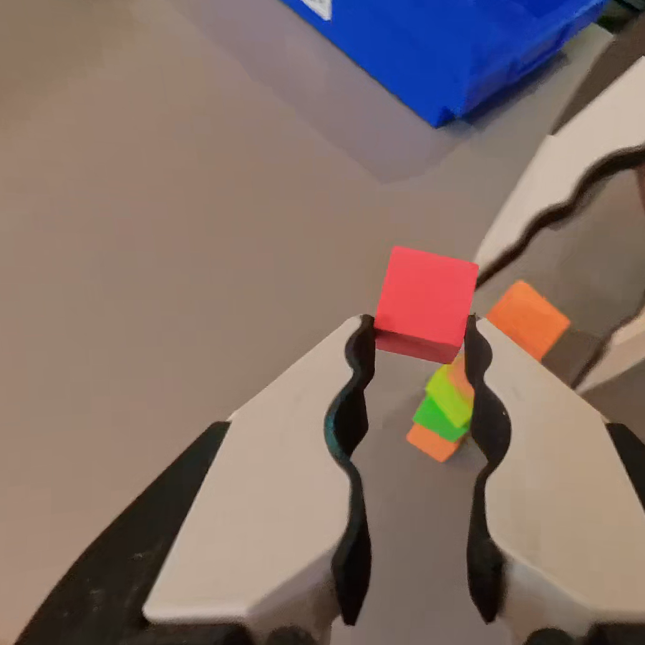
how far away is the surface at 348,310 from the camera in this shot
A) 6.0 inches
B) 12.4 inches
B)
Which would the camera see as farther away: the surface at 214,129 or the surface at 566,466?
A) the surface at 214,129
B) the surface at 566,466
A)
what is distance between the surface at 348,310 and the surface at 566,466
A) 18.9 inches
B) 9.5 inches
B)
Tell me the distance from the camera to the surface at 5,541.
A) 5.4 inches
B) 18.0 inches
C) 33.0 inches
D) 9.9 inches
D)
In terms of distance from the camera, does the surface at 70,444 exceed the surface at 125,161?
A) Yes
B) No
B)
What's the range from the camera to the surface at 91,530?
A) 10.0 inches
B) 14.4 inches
A)
